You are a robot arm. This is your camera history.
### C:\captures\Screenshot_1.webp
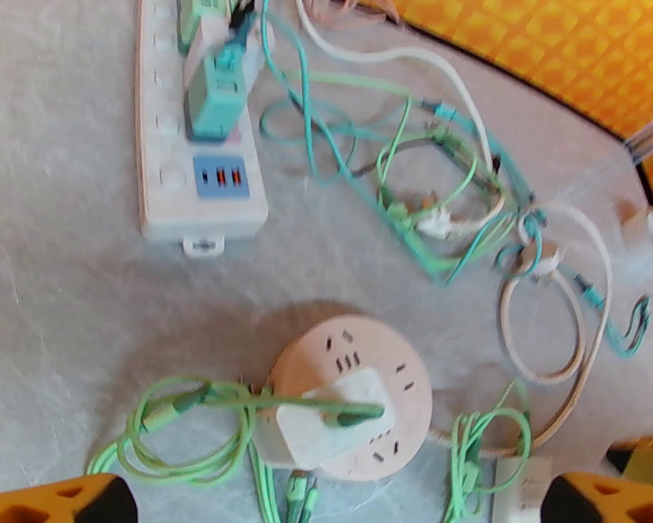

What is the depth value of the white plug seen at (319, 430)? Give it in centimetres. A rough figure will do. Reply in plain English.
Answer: It's 21 cm away.
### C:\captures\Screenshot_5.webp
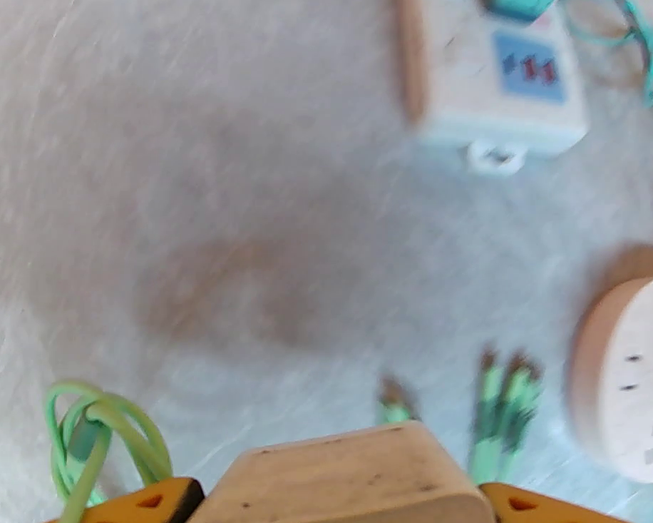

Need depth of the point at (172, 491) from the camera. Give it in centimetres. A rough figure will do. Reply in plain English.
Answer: 8 cm or so.
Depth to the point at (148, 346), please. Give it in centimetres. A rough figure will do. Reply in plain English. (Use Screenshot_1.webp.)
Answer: Its depth is about 26 cm.
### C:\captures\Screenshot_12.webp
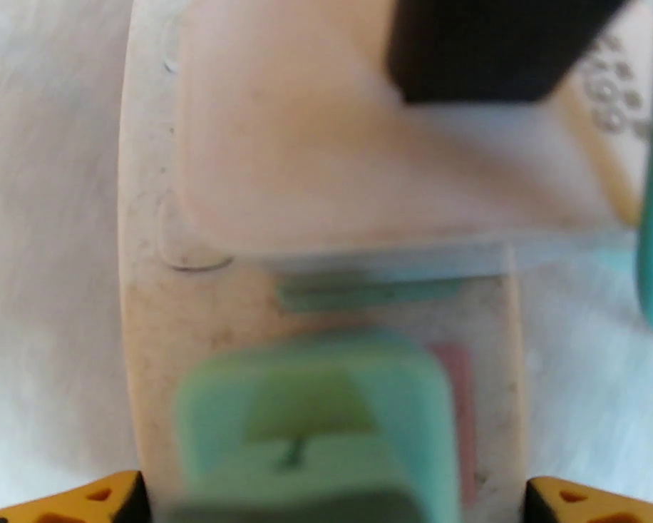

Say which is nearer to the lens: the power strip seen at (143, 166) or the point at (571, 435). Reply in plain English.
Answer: The power strip seen at (143, 166) sits closer.
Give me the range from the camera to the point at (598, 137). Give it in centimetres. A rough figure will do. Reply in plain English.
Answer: Its depth is about 5 cm.
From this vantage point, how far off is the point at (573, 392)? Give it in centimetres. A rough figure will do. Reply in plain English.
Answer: 11 cm from the camera.
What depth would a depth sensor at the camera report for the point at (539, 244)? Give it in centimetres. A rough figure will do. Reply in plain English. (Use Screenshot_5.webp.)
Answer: Somewhere near 20 cm.
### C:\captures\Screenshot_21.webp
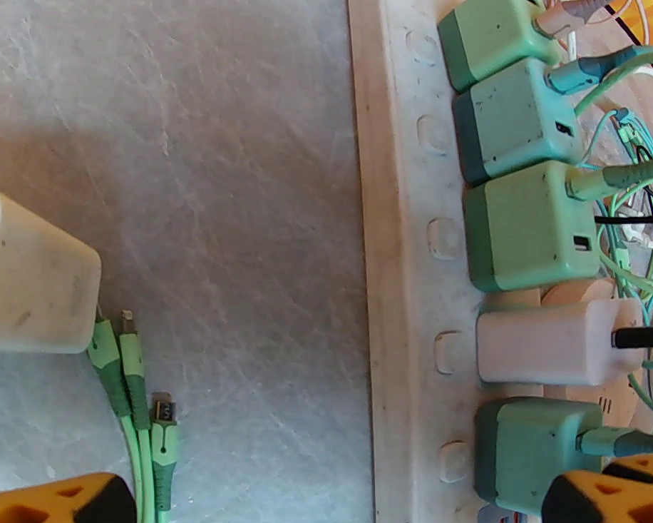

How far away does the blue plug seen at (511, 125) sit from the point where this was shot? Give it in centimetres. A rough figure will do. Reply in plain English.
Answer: It's 17 cm away.
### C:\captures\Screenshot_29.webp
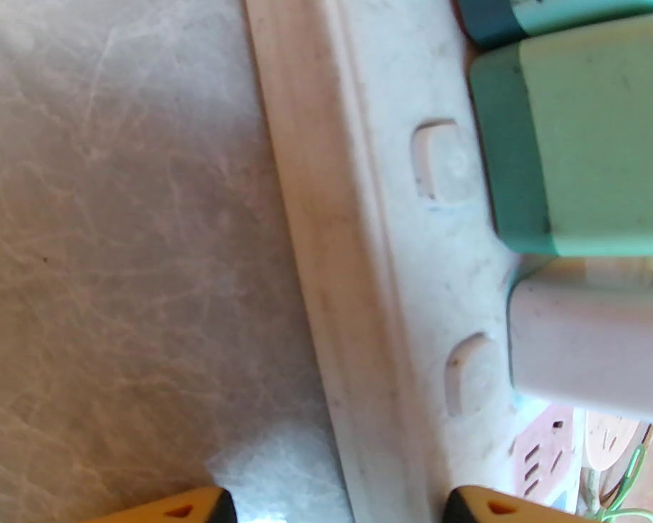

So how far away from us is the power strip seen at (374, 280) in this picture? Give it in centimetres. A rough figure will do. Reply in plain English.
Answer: It's 8 cm away.
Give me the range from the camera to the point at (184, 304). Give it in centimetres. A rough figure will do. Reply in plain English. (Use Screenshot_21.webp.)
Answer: It's 16 cm away.
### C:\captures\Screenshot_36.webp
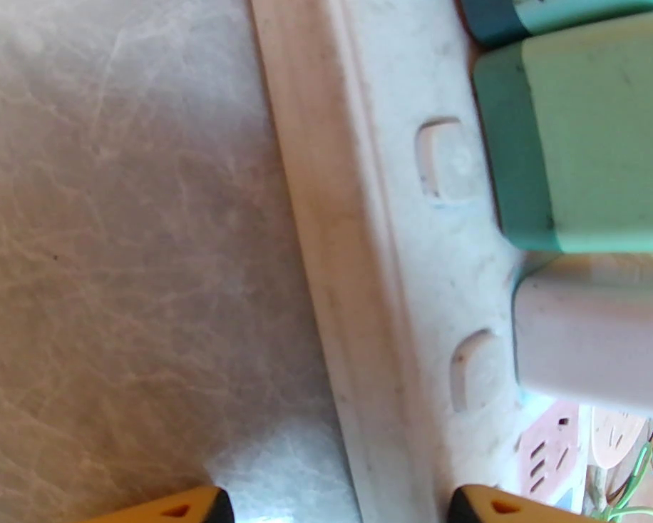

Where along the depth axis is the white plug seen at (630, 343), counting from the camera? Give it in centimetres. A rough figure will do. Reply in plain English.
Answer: Its depth is about 7 cm.
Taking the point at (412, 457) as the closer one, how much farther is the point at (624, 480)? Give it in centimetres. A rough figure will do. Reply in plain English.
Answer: by 17 cm
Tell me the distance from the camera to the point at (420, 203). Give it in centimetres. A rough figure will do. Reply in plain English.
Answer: Roughly 8 cm from the viewpoint.
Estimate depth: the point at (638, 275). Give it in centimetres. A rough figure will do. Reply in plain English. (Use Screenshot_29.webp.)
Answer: Looks like 8 cm.
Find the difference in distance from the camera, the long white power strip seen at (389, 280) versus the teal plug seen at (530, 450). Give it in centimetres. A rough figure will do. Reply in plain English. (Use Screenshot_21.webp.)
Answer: The long white power strip seen at (389, 280) is farther by 3 cm.
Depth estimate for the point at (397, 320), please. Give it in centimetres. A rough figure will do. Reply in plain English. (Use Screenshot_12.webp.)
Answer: I'd estimate 8 cm.
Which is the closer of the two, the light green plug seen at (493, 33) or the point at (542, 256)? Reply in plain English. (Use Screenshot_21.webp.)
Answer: It looks like the point at (542, 256) is nearer.
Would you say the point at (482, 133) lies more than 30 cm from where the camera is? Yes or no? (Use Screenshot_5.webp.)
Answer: no
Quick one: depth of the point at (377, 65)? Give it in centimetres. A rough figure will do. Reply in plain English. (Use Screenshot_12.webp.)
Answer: Roughly 5 cm.
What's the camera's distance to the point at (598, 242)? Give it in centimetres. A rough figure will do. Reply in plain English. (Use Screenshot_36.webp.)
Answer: It's roughly 7 cm from the lens.
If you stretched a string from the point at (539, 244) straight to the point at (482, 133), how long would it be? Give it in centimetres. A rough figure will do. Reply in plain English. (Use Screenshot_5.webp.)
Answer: 6 cm or so.
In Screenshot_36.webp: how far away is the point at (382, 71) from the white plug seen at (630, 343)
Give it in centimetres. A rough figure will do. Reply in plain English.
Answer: approx 7 cm
